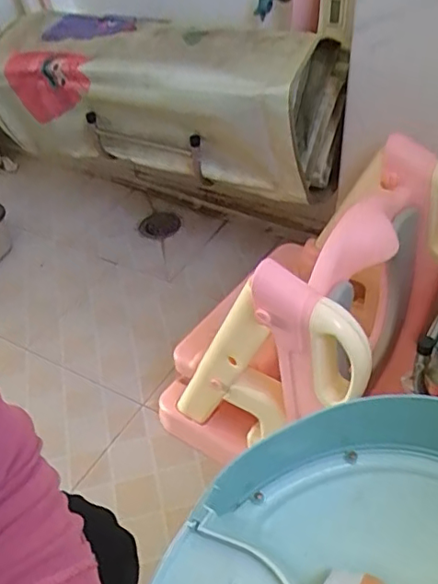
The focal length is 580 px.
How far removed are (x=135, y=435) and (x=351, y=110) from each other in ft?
2.257

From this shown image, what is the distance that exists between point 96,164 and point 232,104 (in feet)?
2.854

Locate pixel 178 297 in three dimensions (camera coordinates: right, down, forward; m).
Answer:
(-0.088, 0.012, 1.242)

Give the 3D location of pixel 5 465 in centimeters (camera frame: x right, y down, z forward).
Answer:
(-12.5, 10.1, 33.2)

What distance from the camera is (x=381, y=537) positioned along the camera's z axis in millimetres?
593

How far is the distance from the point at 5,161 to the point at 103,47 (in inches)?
31.16

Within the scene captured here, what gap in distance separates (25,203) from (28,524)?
1.352m

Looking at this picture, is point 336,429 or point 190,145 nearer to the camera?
point 336,429

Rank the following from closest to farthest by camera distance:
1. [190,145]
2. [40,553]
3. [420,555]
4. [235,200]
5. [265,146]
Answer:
[40,553]
[420,555]
[265,146]
[190,145]
[235,200]

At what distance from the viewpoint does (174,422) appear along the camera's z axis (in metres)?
0.956

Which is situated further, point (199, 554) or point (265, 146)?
point (265, 146)

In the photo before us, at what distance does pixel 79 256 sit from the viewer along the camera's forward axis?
4.512ft

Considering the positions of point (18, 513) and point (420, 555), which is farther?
point (420, 555)

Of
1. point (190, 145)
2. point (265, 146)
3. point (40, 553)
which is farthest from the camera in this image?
point (190, 145)

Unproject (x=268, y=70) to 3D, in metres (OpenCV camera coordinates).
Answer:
(0.071, -0.321, 0.857)

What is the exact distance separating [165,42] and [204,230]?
509 mm

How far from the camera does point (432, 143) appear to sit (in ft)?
2.968

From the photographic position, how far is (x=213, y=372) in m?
0.799

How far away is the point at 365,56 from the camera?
0.870 m

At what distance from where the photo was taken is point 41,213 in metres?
1.523

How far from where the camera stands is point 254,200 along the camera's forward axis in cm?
137.5

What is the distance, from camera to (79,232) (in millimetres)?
1462

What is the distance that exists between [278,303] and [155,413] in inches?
18.84
